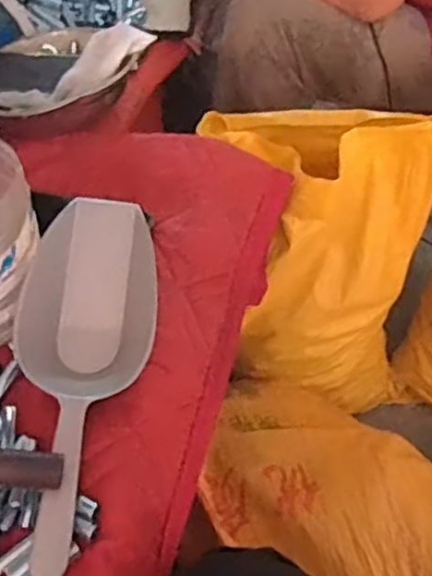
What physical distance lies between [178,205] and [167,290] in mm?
110

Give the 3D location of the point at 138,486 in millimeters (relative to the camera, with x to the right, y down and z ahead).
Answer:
(-57, 144, 504)

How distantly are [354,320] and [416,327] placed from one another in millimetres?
206

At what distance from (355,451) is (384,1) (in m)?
0.576

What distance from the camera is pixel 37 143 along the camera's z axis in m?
0.734

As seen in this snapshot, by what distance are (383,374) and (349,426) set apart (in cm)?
18.4

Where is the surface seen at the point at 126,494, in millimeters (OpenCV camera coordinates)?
(-65, 147, 498)

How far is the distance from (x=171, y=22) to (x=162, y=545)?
0.673 metres

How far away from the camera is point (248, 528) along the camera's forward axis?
2.547 feet

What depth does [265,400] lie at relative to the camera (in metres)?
0.859

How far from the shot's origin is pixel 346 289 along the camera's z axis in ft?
2.744

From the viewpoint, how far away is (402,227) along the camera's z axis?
2.682 ft

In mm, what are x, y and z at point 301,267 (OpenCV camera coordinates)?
(101, -27, 809)

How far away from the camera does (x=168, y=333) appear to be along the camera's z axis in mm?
576

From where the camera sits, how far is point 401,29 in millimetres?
919

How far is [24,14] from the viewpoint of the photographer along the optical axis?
0.784 m

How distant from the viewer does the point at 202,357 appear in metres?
0.586
